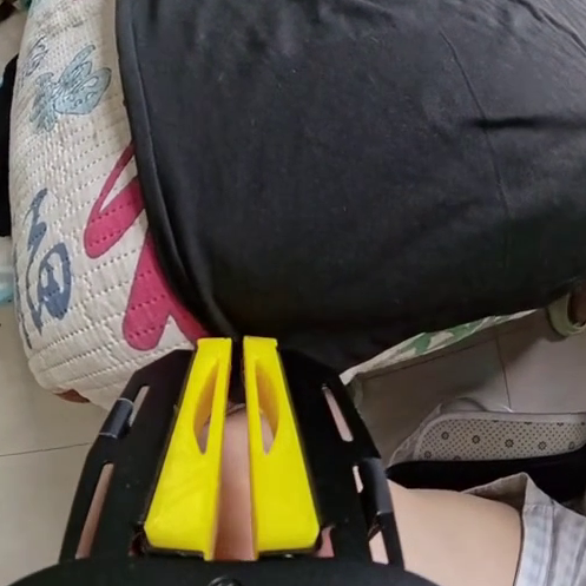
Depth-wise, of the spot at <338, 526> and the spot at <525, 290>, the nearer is the spot at <338, 526>.
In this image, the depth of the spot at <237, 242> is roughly 166 millimetres.
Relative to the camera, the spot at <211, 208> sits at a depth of 167 millimetres.
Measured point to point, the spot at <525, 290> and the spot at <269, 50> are 227 millimetres apart.
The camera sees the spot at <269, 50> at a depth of 182 millimetres.
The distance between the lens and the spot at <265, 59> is 181 millimetres.
